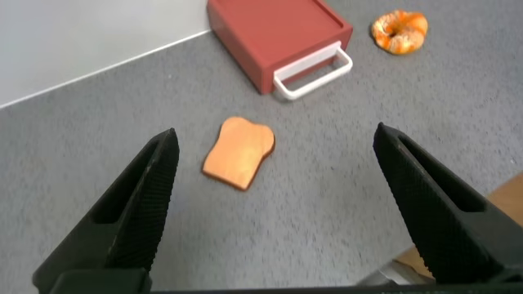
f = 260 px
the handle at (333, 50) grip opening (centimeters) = 6.0
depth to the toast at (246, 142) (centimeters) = 43.5
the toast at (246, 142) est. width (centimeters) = 8.3
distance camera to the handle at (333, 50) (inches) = 19.4
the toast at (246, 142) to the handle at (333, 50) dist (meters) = 0.244
